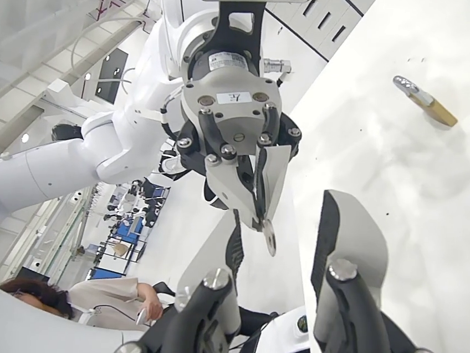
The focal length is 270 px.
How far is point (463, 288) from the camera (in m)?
0.183
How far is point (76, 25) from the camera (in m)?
4.827
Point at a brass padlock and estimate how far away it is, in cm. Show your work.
Location: (425, 100)
Edges: (396, 75), (453, 126)
Span in the image = √((453 − 396)² + (126 − 75)²) = 76 px
True span ≈ 6.9 cm
Depth = focal length × true span / span in the image = 270 × 6.9 / 76 = 24.5 cm
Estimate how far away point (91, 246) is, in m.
4.784
